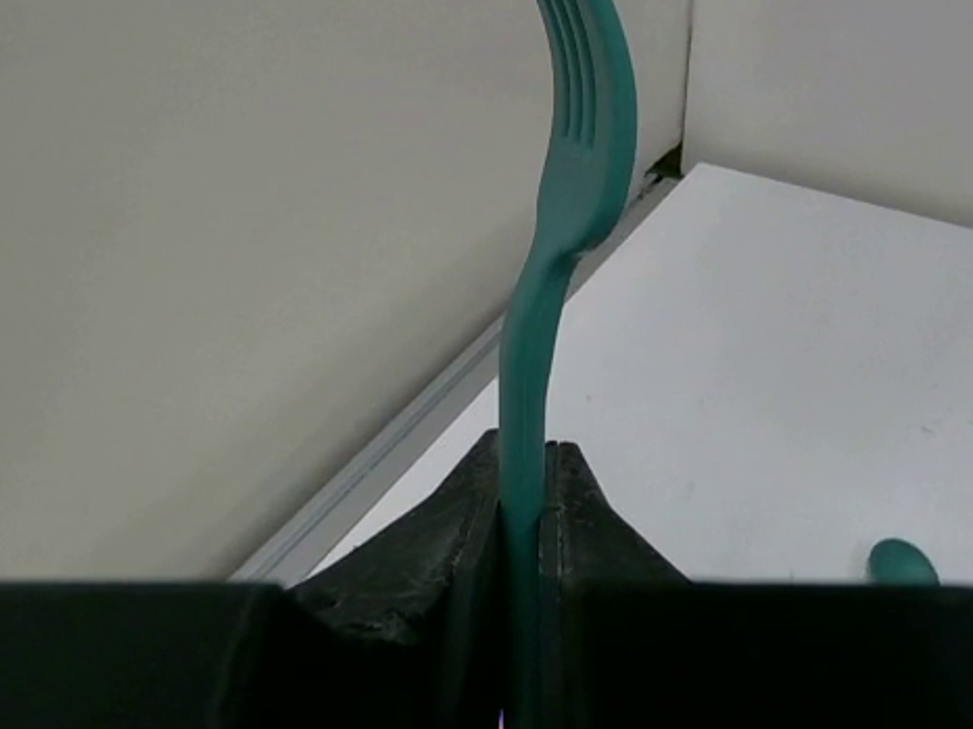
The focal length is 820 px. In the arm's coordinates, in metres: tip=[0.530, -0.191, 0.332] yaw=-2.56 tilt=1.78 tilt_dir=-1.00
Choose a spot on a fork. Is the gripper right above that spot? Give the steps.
Fork: at (591, 143)
Spot straight below the gripper: below the picture
Gap right in the picture ≈ 0.013 m
Gap up in the picture ≈ -0.010 m (measured parallel to the ground, though from here the point appears above the landing spot)
Picture right, in the arm's axes = (cos(yaw), sin(yaw)) = (cos(-2.56), sin(-2.56)) = (-0.836, -0.549)
Picture up, in the arm's axes = (-sin(yaw), cos(yaw)) = (0.549, -0.836)
Move = gap right · picture right + gap up · picture up = 0.013 · (-0.836, -0.549) + (-0.010) · (0.549, -0.836) = (-0.016, 0.001) m
New position = tip + move = (0.530, -0.191) + (-0.016, 0.001) = (0.514, -0.190) m
Distance to move = √((-0.016)² + 0.001²) = 0.016 m
Lined up (within 0.02 m)? 0.016 < 0.02, so yes
